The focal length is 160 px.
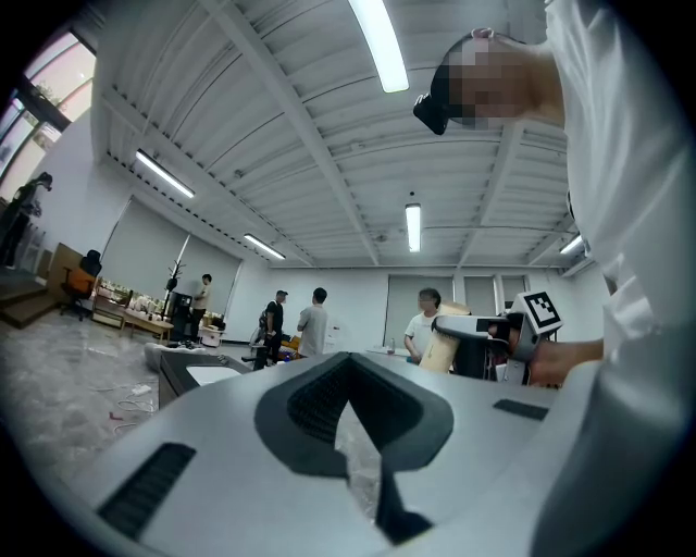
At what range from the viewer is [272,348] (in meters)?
3.024

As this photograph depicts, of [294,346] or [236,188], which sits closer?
[236,188]

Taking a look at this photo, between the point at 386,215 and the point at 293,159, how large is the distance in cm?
159.6

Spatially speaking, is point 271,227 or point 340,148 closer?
point 340,148

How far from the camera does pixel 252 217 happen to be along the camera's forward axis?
109.87 inches

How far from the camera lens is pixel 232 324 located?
4.096 metres

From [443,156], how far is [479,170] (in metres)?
0.491

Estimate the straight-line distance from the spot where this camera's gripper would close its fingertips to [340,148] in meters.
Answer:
2.032

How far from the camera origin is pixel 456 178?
1.600 metres

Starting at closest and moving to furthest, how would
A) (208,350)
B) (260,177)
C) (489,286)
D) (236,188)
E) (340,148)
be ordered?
(340,148)
(260,177)
(236,188)
(208,350)
(489,286)

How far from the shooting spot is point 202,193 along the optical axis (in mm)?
2323

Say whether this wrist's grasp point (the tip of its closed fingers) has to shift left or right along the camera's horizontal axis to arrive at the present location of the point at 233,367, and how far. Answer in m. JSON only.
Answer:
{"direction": "left", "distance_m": 0.704}

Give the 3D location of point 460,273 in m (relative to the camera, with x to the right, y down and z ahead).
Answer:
(2.670, -0.033, 3.420)

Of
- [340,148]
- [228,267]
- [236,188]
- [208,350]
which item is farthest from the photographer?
[228,267]

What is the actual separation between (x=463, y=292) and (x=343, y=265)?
302.2 centimetres

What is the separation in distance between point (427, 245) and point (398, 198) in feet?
4.834

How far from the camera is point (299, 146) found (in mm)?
1539

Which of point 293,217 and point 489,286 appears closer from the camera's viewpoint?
point 293,217

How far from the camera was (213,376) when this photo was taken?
0.612 metres

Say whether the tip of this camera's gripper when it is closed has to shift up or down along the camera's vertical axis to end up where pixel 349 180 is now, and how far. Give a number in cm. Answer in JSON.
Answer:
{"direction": "up", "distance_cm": 128.2}

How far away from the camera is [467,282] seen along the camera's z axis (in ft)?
11.055

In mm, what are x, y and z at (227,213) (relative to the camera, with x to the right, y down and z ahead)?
(-2560, -1319, 2960)

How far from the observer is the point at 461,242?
9.177 ft

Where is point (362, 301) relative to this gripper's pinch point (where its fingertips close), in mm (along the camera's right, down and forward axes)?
(379, 612, 3900)

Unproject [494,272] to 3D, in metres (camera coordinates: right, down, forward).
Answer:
(3.514, -0.059, 3.152)

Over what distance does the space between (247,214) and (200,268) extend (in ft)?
7.546

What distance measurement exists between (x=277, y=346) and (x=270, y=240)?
2525 mm
